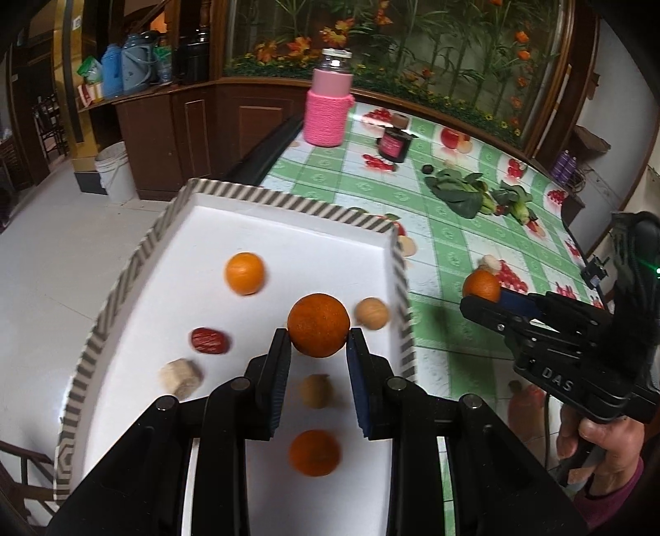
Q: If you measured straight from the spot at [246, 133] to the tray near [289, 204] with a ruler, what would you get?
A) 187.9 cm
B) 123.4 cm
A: B
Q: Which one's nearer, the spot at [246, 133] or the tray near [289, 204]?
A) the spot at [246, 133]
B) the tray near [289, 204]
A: B
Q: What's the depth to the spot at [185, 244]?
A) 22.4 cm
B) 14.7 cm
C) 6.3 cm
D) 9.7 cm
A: A
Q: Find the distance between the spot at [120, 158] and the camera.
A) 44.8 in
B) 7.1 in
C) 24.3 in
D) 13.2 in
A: A
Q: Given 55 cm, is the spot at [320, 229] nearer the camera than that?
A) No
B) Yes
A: B
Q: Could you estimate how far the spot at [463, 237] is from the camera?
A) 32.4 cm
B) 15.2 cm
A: A
